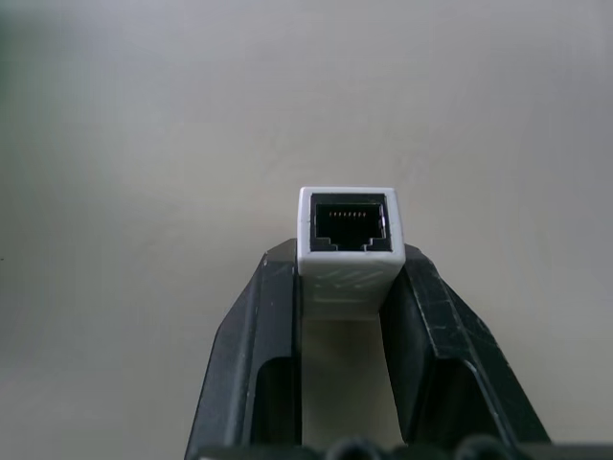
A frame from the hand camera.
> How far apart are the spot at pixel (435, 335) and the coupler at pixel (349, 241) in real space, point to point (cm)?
The distance is about 2.8 centimeters.
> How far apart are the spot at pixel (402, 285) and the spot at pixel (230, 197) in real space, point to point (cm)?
The distance is about 6.4 centimeters.
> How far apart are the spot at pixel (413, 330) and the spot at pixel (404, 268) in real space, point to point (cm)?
The distance is about 1.3 centimeters.
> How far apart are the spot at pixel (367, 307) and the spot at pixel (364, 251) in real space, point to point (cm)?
The distance is about 1.8 centimeters.
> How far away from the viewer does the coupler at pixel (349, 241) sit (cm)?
Roughly 8.3 centimeters from the viewpoint.
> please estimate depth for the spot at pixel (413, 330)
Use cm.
Close to 6.7 centimeters.
